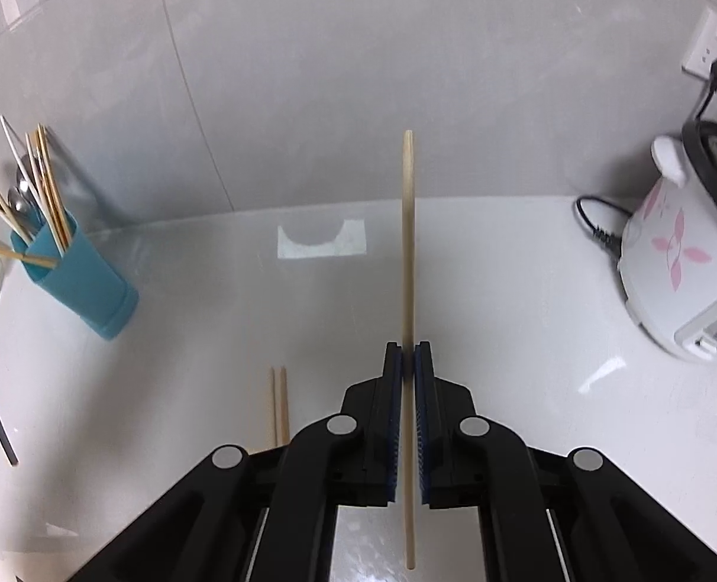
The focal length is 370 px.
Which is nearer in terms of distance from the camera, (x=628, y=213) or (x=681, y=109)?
(x=681, y=109)

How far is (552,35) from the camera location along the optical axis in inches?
9.10

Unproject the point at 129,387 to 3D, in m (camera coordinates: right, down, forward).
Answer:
(-0.258, 0.110, 0.339)

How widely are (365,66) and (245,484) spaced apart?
0.316 metres

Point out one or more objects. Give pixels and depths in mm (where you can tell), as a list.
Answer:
- white rice cooker (714,264): 201 mm
- pale chopstick (408,235)

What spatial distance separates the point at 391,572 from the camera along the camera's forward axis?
249 mm

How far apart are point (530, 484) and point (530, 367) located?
1.008ft

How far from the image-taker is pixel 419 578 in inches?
9.61

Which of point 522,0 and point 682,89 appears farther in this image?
point 682,89

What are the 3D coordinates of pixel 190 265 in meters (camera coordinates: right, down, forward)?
(-0.205, -0.028, 0.410)

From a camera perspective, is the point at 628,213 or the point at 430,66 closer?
the point at 430,66

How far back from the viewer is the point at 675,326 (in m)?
0.269

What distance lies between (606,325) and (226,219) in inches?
18.77

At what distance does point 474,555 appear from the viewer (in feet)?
0.820

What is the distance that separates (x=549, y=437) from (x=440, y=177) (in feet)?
1.017

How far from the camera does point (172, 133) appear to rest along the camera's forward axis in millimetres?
322

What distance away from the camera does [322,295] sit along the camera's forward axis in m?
0.383

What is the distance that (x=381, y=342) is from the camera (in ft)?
1.166
